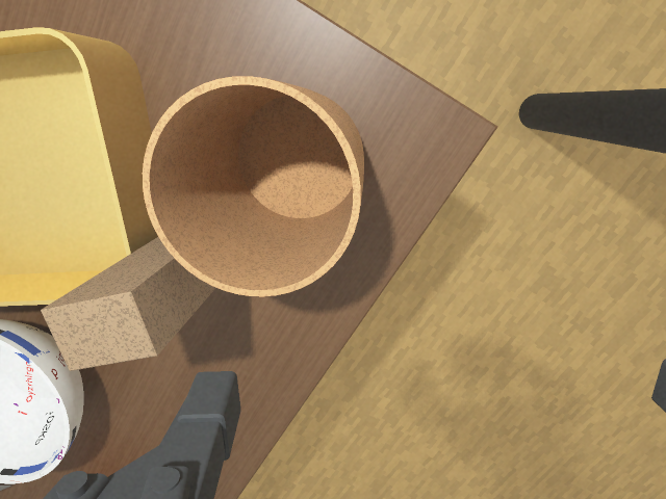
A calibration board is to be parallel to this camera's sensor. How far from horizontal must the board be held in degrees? 19 degrees
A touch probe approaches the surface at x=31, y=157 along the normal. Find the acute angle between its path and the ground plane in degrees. 90 degrees
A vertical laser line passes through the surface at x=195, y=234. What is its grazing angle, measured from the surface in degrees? 0 degrees
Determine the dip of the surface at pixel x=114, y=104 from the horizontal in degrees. 90 degrees
